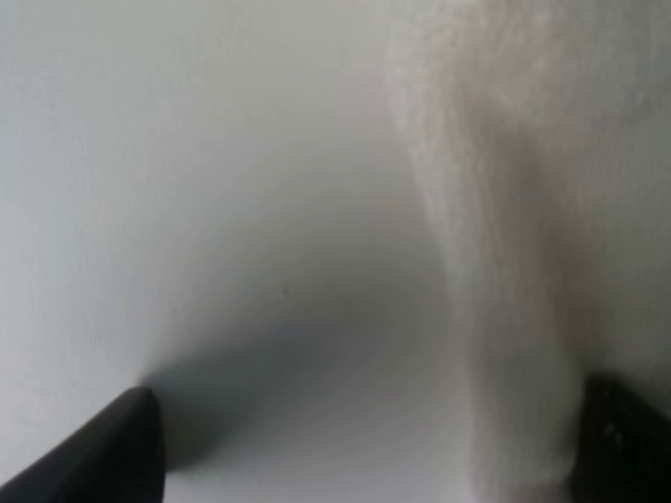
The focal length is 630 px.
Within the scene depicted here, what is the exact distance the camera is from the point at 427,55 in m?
0.09

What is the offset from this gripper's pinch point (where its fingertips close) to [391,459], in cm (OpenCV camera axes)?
(0.5, 0.5, -1.3)

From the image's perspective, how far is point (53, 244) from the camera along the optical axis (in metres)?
0.10

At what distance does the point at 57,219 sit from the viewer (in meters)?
0.10

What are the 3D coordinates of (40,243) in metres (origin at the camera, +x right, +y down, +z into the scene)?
(-0.047, -0.002, 0.099)

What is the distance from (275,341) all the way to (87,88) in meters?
0.05

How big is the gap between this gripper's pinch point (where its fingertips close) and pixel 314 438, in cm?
1.6

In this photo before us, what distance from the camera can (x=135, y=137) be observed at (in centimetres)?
9.3

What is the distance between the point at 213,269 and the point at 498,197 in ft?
0.15

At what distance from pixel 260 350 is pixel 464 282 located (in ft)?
0.12

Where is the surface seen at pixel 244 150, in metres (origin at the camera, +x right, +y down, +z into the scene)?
(-0.014, -0.015, 0.093)

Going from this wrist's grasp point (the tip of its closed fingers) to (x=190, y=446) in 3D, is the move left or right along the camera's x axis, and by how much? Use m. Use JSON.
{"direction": "left", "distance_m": 0.030}

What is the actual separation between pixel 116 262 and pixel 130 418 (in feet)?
0.09

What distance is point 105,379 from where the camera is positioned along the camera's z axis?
0.11 metres

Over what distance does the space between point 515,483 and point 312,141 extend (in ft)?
0.22

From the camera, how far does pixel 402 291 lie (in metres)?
0.10

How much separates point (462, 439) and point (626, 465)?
0.03m

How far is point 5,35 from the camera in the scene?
0.09m

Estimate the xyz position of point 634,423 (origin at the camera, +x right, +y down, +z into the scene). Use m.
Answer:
(0.045, 0.026, 0.100)

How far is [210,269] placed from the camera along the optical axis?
99mm

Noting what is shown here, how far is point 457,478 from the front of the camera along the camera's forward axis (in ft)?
0.37
